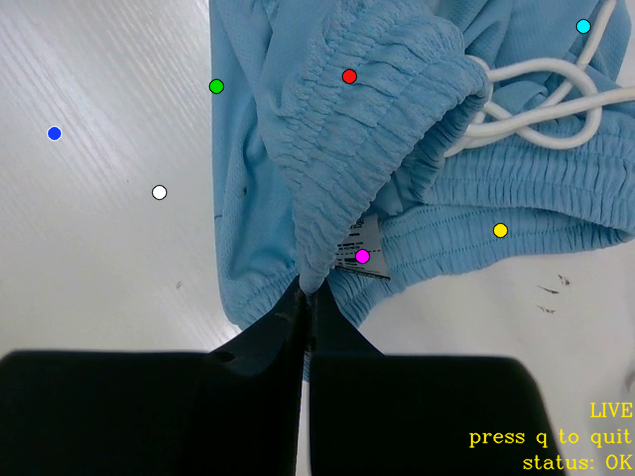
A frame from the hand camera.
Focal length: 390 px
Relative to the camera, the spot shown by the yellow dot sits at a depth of 232 mm.
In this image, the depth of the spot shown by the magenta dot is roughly 216 mm.
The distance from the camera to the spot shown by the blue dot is 210 mm.
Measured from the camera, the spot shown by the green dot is 195 mm away.
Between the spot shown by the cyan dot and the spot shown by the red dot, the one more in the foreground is the spot shown by the red dot.
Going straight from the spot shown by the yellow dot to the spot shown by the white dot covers 201 mm.
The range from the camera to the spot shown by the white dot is 222 mm.
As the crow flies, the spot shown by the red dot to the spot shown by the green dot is 91 mm.
